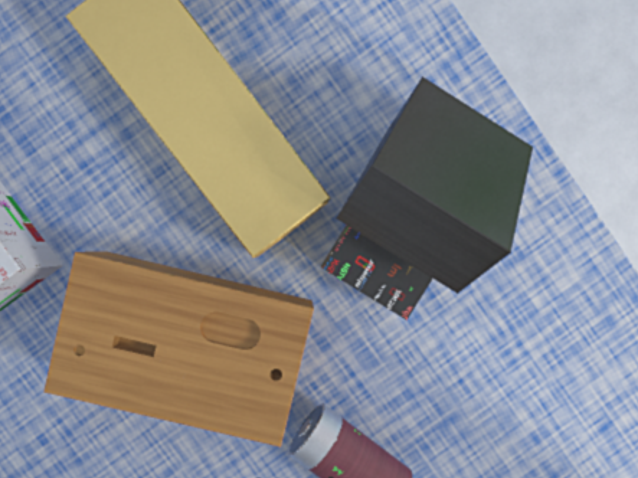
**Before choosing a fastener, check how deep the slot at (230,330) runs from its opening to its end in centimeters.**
0.4cm

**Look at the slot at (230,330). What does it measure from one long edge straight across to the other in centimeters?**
1.6cm

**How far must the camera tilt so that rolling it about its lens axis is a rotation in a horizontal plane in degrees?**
2°

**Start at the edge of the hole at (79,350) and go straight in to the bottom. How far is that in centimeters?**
0.3cm

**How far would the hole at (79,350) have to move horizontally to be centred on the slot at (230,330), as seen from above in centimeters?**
7.6cm

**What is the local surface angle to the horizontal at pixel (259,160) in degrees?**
0°

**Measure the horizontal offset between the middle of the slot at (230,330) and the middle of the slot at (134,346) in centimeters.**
4.9cm

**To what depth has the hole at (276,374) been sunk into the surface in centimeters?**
0.9cm

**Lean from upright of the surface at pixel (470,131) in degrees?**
51°

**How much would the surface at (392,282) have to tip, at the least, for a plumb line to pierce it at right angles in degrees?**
0°

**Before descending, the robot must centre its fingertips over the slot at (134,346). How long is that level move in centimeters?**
8.4cm

